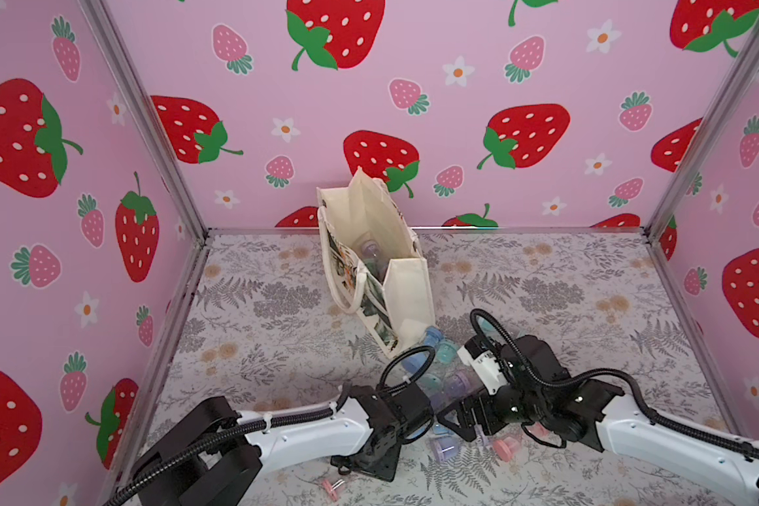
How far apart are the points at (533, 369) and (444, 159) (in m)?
0.629
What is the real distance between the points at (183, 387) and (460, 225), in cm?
76.4
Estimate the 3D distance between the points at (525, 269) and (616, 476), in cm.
49.2
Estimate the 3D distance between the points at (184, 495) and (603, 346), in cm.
86.0
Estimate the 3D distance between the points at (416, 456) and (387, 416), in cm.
27.0
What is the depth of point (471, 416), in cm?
73.4
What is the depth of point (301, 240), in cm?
122.1
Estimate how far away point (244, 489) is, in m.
0.448
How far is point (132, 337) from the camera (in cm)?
99.1
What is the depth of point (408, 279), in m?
0.880
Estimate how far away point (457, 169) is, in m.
1.141
